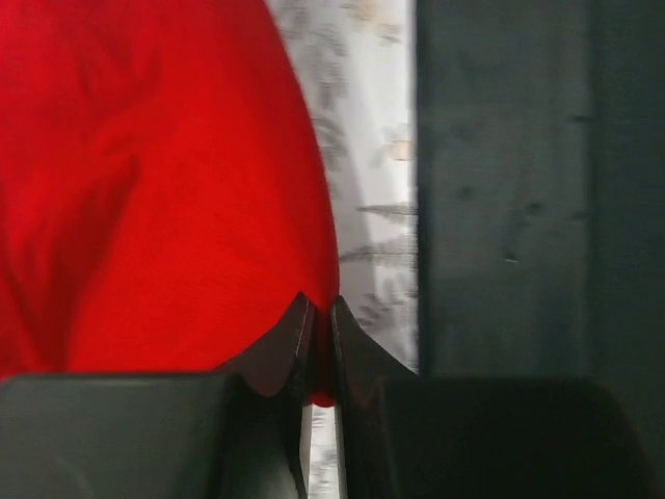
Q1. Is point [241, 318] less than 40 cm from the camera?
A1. yes

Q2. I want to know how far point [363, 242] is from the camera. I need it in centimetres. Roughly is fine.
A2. 18 cm

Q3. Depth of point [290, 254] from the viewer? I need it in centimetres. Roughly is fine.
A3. 17 cm

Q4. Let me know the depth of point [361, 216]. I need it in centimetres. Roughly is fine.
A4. 18 cm

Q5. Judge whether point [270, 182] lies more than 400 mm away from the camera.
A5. no

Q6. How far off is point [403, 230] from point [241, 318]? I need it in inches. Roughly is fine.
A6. 3 in

